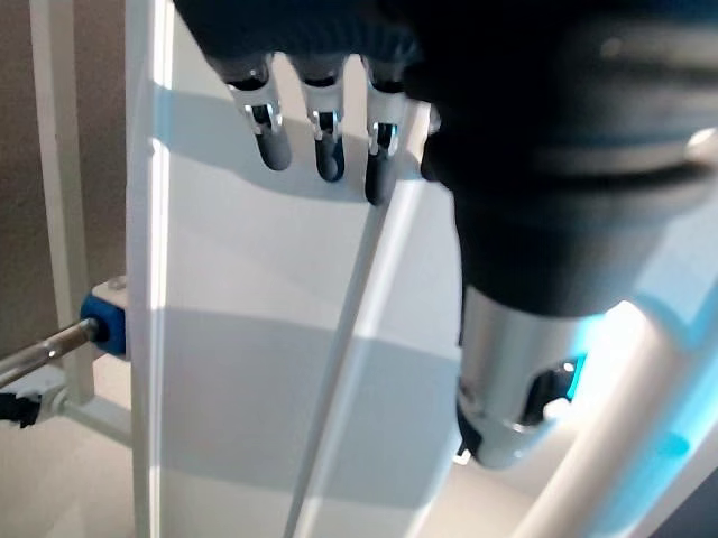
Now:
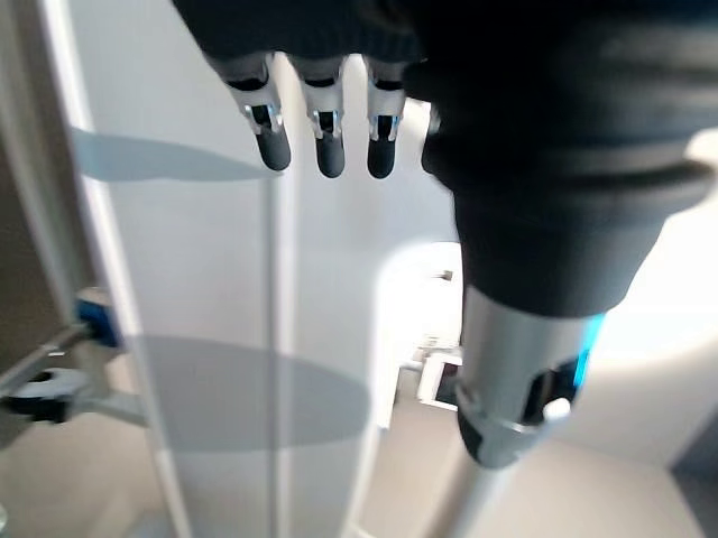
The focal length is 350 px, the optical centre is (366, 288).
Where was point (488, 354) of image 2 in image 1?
on the gripper
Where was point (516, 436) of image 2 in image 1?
on the gripper
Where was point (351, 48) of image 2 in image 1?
on the gripper
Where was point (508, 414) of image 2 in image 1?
on the gripper
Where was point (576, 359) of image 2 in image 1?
on the gripper
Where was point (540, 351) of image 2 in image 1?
on the gripper
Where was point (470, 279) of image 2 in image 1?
on the gripper
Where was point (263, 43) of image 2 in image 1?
on the gripper
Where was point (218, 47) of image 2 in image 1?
on the gripper
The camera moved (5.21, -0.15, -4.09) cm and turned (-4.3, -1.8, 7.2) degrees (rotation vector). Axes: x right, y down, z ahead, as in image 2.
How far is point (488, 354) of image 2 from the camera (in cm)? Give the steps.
Same point in image 1: it moves with the camera, so can't triangulate
Depth: about 6.7 cm
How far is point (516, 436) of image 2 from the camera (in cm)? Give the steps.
Same point in image 1: it moves with the camera, so can't triangulate
Depth: about 7.4 cm
